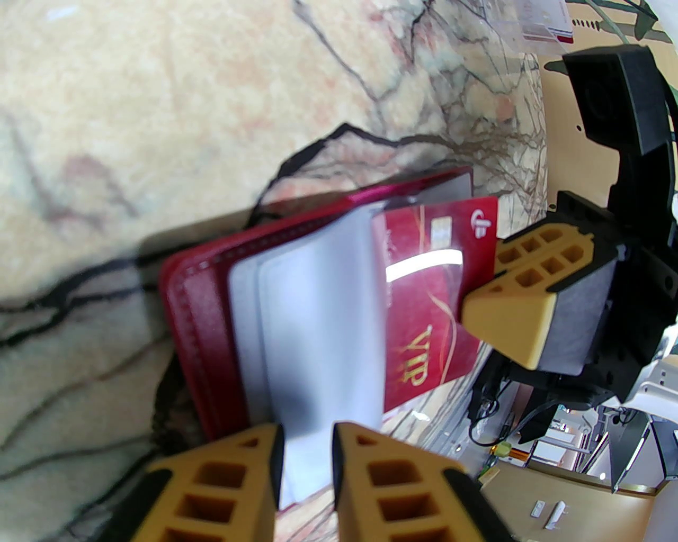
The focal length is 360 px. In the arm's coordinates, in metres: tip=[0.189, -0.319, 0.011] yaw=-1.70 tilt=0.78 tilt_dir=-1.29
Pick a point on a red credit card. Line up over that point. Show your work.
Red credit card: at (436, 249)
Where the gripper would land: (288, 423)
Offset right in the image: about 0.059 m
Offset up in the image: about 0.044 m
Image right, in the arm's axes = (cos(yaw), sin(yaw)) = (cos(-1.70), sin(-1.70)) = (-0.129, -0.992)
Image up, in the arm's axes = (-sin(yaw), cos(yaw)) = (0.992, -0.129)
Move = offset right * image right + offset up * image up = 0.059 * (-0.129, -0.992) + 0.044 * (0.992, -0.129) = (0.036, -0.064) m
New position = tip + move = (0.189, -0.319) + (0.036, -0.064) = (0.225, -0.383) m
Length of the move = sqrt(0.036^2 + (-0.064)^2) = 0.073 m
Already lined up (within 0.02 m)? 0.073 >= 0.02, so no
